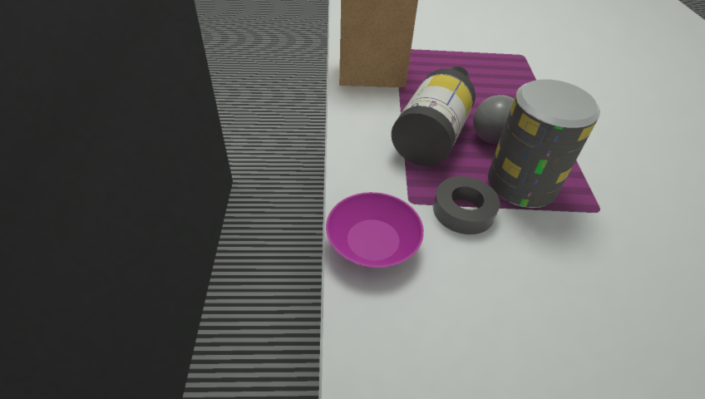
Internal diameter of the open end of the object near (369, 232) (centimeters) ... 8 centimeters
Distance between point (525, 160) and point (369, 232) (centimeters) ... 16 centimeters
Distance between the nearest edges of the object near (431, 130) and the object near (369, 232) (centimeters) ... 8 centimeters
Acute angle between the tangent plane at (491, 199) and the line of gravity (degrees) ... 90°
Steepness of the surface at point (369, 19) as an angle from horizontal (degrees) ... 90°
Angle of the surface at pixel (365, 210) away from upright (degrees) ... 50°
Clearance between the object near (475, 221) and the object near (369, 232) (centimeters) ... 3 centimeters
